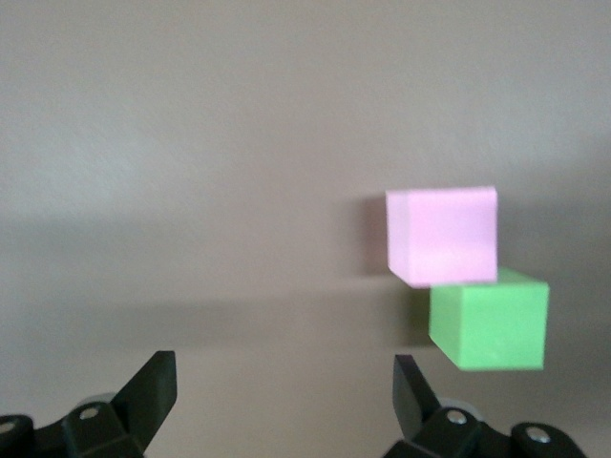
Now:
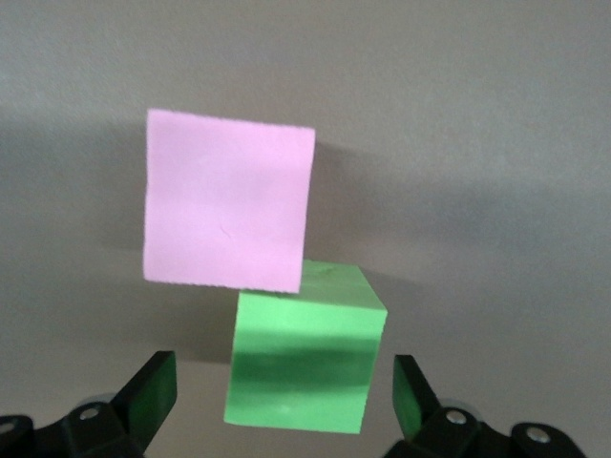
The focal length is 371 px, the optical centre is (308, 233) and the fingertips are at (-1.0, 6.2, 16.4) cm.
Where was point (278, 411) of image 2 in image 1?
[491, 358]
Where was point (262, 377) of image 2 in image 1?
[480, 336]
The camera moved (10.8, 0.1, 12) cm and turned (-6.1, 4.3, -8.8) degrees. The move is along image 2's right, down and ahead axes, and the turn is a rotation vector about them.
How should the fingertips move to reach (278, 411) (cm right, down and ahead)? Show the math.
Match in image 1: (491, 358)
Lens distortion: small
Corrected for the turn = (491, 358) rotated by (6.1, -4.3, 8.8) degrees = (436, 335)
Disparity in x = 436 - 278 = 158 px
Pixels from centre = 436 - 308 = 128 px
Depth = (focal length * move right - pixels from centre * move ahead) / disparity = (371 * 10.8 - 128 * 12) / 158 = (4006.8 - 1536) / 158 = 2470.8 / 158 = 15.6 cm
Right of the camera = (x - centre x) * depth / focal length = (278 - 308) * 15.6 / 371 = -1.3 cm
Down from the camera = (y - centre y) * depth / focal length = (411 - 233) * 15.6 / 371 = 7.5 cm
Offset = (right, down, depth) - fingertips = (-1.3, 7.5, 15.6) - (-1.0, 6.2, 16.4) = (-0.3, 1.3, -0.8) cm
Between the fingers? maybe
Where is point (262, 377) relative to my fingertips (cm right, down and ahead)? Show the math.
Match in image 1: (480, 336)
Lens distortion: small
Corrected for the turn = (480, 336) rotated by (6.1, -4.3, 8.8) degrees = (430, 314)
Disparity in x = 430 - 262 = 168 px
Pixels from centre = 430 - 308 = 122 px
Depth = (focal length * move right - pixels from centre * move ahead) / disparity = (371 * 10.8 - 122 * 12) / 168 = (4006.8 - 1464) / 168 = 2542.8 / 168 = 15.1 cm
Right of the camera = (x - centre x) * depth / focal length = (262 - 308) * 15.1 / 371 = -1.9 cm
Down from the camera = (y - centre y) * depth / focal length = (377 - 233) * 15.1 / 371 = 5.9 cm
Offset = (right, down, depth) - fingertips = (-1.9, 5.9, 15.1) - (-1.0, 6.2, 16.4) = (-0.9, -0.3, -1.3) cm
Between the fingers? yes
